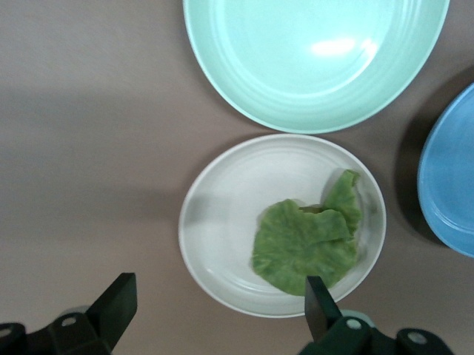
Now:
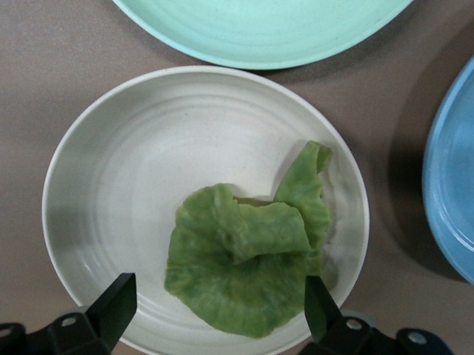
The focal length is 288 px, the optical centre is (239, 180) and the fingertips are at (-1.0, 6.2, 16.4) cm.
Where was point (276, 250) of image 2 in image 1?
[327, 238]
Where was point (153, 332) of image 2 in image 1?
[244, 299]
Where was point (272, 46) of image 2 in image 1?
[320, 117]
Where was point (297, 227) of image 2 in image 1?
[341, 223]
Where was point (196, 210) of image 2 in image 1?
[273, 217]
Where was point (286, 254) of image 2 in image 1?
[333, 240]
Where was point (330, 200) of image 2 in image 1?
[359, 203]
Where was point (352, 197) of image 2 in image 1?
[374, 201]
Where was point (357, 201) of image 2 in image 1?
[377, 204]
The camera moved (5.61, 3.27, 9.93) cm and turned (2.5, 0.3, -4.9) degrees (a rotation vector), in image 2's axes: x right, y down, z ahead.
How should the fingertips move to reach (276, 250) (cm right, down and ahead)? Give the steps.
In image 1: (327, 238)
Lens distortion: small
Without the rotation = (327, 238) rotated by (-2.5, -0.3, 4.9) degrees = (320, 258)
Disparity in x = 320 - 276 = 44 px
Pixels from centre = 320 - 239 = 81 px
Depth = (focal length * move right - pixels from centre * move ahead) / disparity = (288 * 5.61 - 81 * 9.93) / 44 = (1615.68 - 804.33) / 44 = 811.35 / 44 = 18.4 cm
Right of the camera = (x - centre x) * depth / focal length = (276 - 239) * 18.4 / 288 = 2.4 cm
Down from the camera = (y - centre y) * depth / focal length = (250 - 180) * 18.4 / 288 = 4.5 cm
Offset = (right, down, depth) - fingertips = (2.4, 4.5, 18.4) - (-1.0, 6.2, 16.4) = (3.4, -1.7, 2.0) cm
Would the fingertips close on that exact spot? no
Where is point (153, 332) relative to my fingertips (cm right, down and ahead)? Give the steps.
In image 1: (244, 299)
Lens distortion: small
Without the rotation = (244, 299) rotated by (-2.5, -0.3, 4.9) degrees = (232, 314)
Disparity in x = 232 - 153 = 79 px
Pixels from centre = 232 - 239 = -7 px
Depth = (focal length * move right - pixels from centre * move ahead) / disparity = (288 * 5.61 - (-7) * 9.93) / 79 = (1615.68 - (-69.51)) / 79 = 1685.19 / 79 = 21.3 cm
Right of the camera = (x - centre x) * depth / focal length = (153 - 239) * 21.3 / 288 = -6.4 cm
Down from the camera = (y - centre y) * depth / focal length = (332 - 180) * 21.3 / 288 = 11.2 cm
Offset = (right, down, depth) - fingertips = (-6.4, 11.2, 21.3) - (-1.0, 6.2, 16.4) = (-5.4, 5.0, 4.9) cm
Would the fingertips close on that exact spot? no
